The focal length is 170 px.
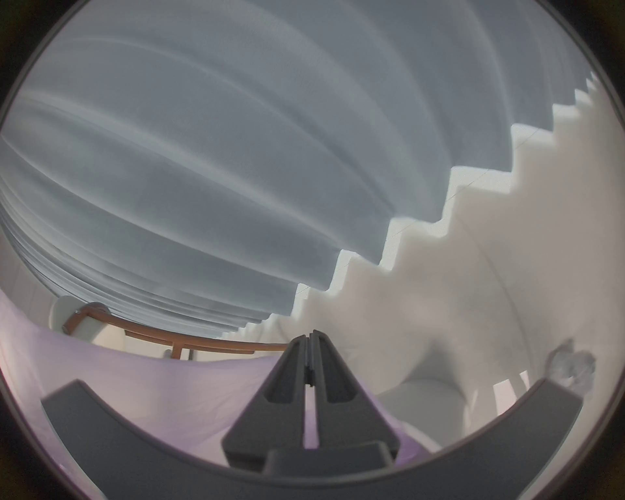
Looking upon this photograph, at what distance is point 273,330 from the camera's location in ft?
2.272

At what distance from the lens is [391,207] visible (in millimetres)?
342

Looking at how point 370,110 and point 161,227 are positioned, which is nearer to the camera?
point 370,110

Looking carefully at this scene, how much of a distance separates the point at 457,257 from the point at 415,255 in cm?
9.3

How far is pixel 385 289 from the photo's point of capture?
0.381 meters

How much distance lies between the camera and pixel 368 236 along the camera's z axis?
13.03 inches

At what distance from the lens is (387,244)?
411mm

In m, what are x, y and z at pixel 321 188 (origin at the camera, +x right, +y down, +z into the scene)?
(0.013, -0.097, 0.252)

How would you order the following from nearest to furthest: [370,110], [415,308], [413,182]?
[370,110] < [413,182] < [415,308]

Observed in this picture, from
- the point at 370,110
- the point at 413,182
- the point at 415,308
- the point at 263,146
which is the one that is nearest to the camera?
the point at 370,110

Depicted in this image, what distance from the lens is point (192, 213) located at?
28.3cm

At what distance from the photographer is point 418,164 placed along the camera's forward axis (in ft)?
0.689

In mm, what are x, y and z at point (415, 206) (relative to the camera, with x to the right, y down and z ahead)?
(209, -90, 306)

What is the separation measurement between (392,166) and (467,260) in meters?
0.229

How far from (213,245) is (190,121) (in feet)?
0.768

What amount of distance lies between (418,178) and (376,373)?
41.1 cm

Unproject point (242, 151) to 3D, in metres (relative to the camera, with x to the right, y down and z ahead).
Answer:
(-0.089, -0.125, 0.185)

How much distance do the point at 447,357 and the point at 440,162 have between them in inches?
13.42

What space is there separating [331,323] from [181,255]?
0.469 m

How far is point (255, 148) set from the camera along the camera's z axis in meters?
0.192

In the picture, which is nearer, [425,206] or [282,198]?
[282,198]

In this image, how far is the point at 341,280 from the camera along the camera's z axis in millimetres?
504
